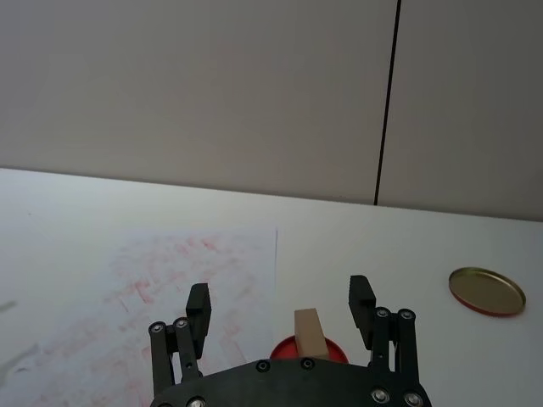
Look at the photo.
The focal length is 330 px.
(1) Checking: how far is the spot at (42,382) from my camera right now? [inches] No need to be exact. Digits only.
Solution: 10
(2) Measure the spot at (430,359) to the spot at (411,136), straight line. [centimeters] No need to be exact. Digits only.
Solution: 31
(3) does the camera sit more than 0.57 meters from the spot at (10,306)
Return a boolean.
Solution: False
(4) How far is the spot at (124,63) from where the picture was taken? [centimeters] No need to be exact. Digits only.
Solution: 51
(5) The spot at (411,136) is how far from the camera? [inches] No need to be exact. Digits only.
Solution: 19
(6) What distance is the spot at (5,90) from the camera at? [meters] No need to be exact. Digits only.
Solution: 0.58
